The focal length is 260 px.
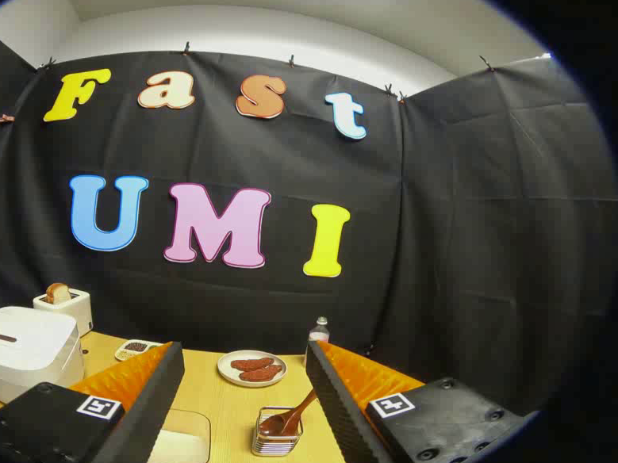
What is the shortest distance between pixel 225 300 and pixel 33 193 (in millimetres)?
885

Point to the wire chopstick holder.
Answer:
(277,443)

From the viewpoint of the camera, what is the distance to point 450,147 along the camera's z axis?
97.0 cm

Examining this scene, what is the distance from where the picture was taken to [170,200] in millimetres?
786

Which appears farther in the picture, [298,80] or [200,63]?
[298,80]

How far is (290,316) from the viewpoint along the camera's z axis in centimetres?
94.6

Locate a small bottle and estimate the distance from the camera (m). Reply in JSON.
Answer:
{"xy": [319, 331], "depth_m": 0.724}

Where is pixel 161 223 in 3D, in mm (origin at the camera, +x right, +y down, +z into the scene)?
(-507, -34, 774)

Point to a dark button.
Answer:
[5,338]

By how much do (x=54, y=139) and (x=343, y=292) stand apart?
1.374 meters

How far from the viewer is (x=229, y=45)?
0.923 metres

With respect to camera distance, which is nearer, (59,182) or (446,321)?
(59,182)

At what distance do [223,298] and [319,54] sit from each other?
1499mm

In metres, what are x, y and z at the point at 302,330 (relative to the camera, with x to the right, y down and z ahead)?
(-0.007, 0.451, 0.964)

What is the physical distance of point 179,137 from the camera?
0.798 m

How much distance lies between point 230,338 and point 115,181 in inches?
31.46

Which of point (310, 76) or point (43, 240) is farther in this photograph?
point (310, 76)

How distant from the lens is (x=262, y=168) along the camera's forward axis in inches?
36.02

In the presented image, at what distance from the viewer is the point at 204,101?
2.705 ft

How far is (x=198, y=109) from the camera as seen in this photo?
822mm
